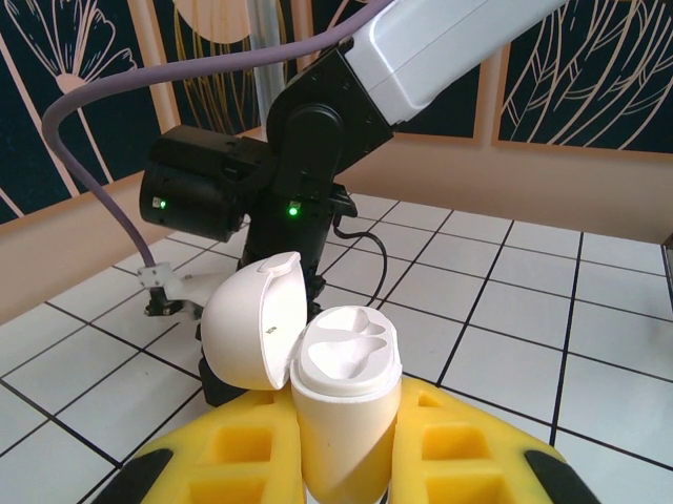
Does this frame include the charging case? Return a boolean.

true

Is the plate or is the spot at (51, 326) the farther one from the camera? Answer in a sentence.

I don't see a plate.

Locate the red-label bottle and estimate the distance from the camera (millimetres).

There isn't a red-label bottle in this view.

